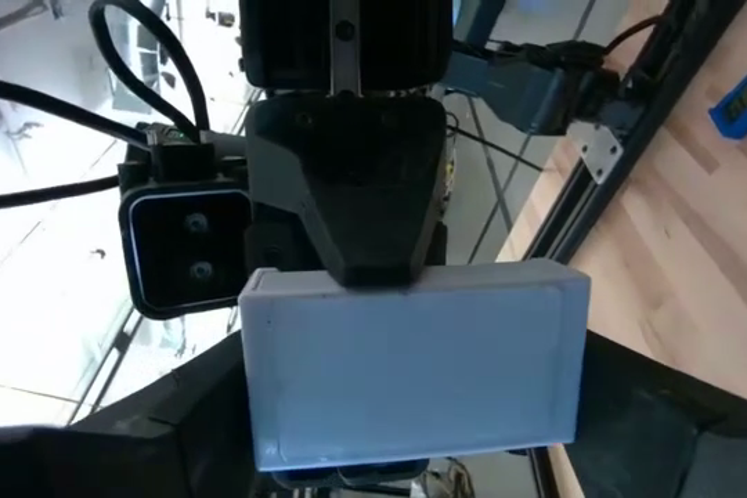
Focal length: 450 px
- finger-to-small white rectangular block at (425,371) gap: 3.2 centimeters
